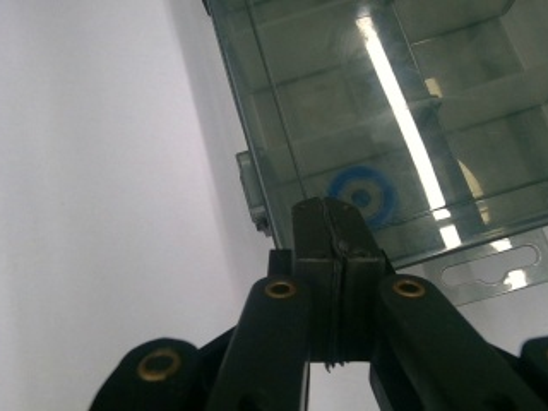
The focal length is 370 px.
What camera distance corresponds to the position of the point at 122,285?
0.171 metres

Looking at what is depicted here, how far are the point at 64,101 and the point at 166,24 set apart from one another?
0.217 ft

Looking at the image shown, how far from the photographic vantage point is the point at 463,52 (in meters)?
0.172

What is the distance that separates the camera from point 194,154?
0.590ft

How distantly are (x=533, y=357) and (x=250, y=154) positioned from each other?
4.04 inches

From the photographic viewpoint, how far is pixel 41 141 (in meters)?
0.191

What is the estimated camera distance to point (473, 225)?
0.117 m

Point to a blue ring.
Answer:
[363,197]

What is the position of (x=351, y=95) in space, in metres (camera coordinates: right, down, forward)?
(0.037, -0.052, 0.175)

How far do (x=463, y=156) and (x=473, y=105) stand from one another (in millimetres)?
33

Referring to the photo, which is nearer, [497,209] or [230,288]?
[497,209]

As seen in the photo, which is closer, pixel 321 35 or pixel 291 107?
pixel 321 35

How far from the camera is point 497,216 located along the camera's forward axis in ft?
0.376

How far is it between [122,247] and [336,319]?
0.127m

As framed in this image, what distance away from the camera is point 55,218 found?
18.2 cm

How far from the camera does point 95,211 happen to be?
180 mm

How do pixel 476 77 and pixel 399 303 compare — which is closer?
pixel 399 303

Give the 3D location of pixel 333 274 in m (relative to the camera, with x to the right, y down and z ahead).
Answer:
(0.013, 0.015, 0.078)
